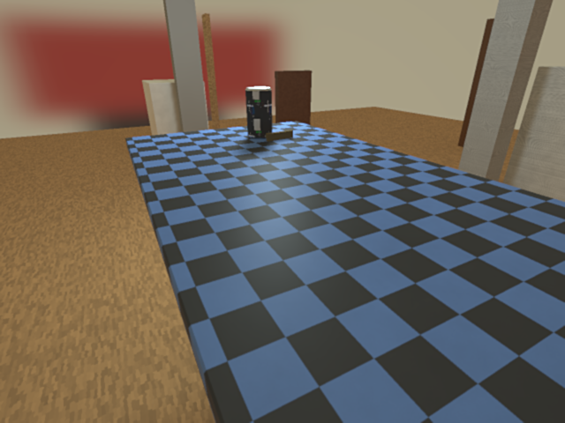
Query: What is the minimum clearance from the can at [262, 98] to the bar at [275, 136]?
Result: approx. 19 millimetres
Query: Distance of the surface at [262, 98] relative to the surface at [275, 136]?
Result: approx. 96 millimetres
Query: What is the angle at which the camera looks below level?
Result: approx. 25°
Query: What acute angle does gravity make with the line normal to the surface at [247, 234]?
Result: approx. 0°
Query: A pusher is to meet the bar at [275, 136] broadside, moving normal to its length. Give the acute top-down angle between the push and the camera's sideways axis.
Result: approx. 56°
